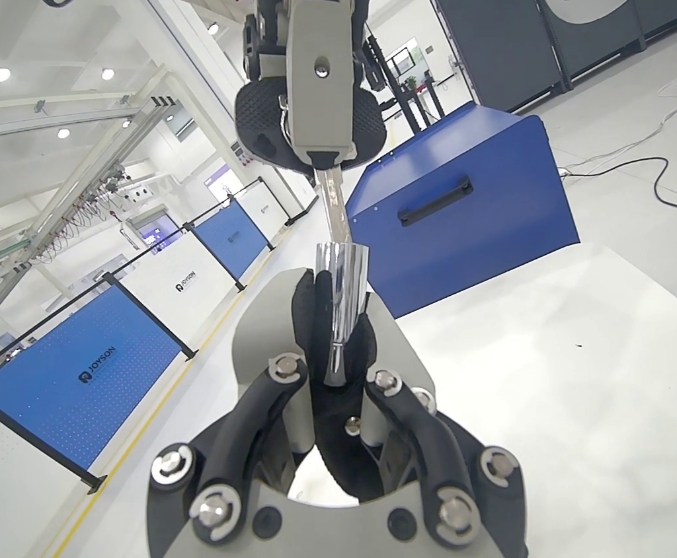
The surface at x=616, y=232 lies at roughly 1.4 m from the camera.
Seen from the camera, the surface at x=46, y=381 lies at a depth of 2.3 m.
The Euclidean distance from the surface at x=616, y=232 to the surface at x=359, y=139 measures 1.7 m.
When the surface at x=110, y=416 and the surface at x=77, y=248 are compared by distance to the camera, the closer is the surface at x=110, y=416.
Going straight from the surface at x=77, y=248 to the surface at x=241, y=179 covers 3.0 m.
The surface at x=241, y=179 lies at roughly 6.1 m from the camera.
